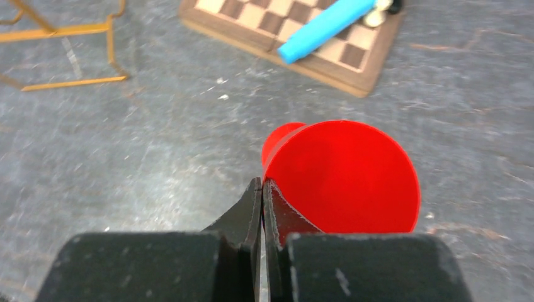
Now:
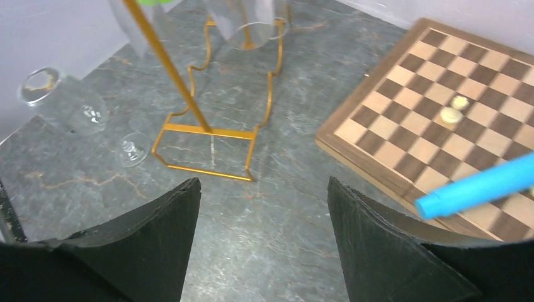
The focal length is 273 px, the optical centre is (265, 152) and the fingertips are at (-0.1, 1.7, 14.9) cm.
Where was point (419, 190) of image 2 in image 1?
[281, 41]
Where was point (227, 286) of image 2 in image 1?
[133, 181]
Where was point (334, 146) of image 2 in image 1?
[198, 21]
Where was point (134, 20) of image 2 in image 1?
out of view
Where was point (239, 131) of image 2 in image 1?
[92, 26]
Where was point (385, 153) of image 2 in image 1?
[247, 15]
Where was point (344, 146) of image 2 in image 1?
[207, 19]
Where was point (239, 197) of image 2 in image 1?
[119, 99]
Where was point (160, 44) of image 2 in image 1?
out of view
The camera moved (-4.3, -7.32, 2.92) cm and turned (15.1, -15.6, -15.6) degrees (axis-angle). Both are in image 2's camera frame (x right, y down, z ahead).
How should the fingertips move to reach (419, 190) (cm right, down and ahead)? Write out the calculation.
Match in image 1: (281, 41)
Lens distortion: small
Without the rotation = (281, 41) rotated by (-15.1, 15.6, 15.6) degrees = (375, 132)
Shift in y = 132 - 190 = -58 px
Pixels from centre = 132 - 152 = -20 px
Depth = (focal length · move down - pixels from centre · move ahead) / shift = (273 · (-7.32) - (-20) · 2.92) / (-58) = (-1998.36 - (-58.4)) / (-58) = -1939.96 / (-58) = 33.4 cm
Right of the camera = (x - centre x) · depth / focal length = (419 - 265) · 33.4 / 273 = 18.8 cm
Down from the camera = (y - centre y) · depth / focal length = (190 - 152) · 33.4 / 273 = 4.6 cm
From the fingertips = (right, down, depth) - fingertips = (18.8, 4.6, 33.4) - (-0.1, 1.7, 14.9) = (18.9, 2.9, 18.5) cm
Would the fingertips close on that exact spot? no
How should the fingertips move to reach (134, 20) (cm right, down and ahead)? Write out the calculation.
Match in image 1: out of view, so can't triangulate
Depth by eye ≈ 23.1 cm
Right of the camera ≈ -11.2 cm
Down from the camera ≈ -11.3 cm
From the fingertips = (right, down, depth) - fingertips = (-11.2, -11.3, 23.1) - (-0.1, 1.7, 14.9) = (-11.1, -13.0, 8.2) cm
Would the fingertips close on that exact spot? no
